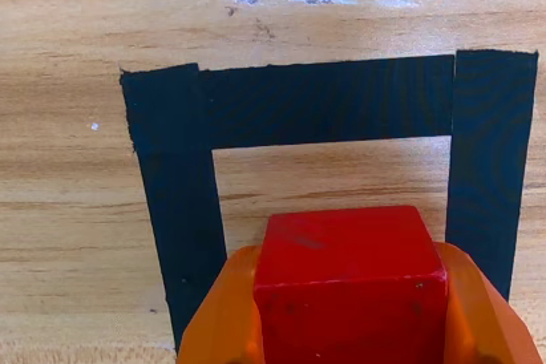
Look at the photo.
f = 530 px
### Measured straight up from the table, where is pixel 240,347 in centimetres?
5.3

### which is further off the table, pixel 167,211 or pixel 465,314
pixel 465,314

